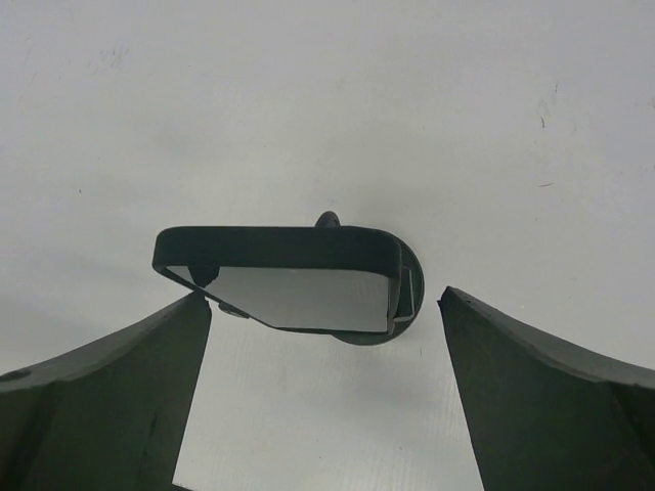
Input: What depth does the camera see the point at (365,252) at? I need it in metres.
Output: Roughly 0.115 metres.
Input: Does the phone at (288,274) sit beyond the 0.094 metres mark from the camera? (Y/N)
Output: Y
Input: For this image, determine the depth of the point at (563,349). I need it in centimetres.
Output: The point at (563,349) sits about 8.9 centimetres away.
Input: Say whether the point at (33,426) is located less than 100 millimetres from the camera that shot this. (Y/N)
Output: Y
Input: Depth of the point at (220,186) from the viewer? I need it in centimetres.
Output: The point at (220,186) sits about 44.8 centimetres away.
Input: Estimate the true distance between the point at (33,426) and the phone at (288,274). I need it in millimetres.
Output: About 73 millimetres apart.
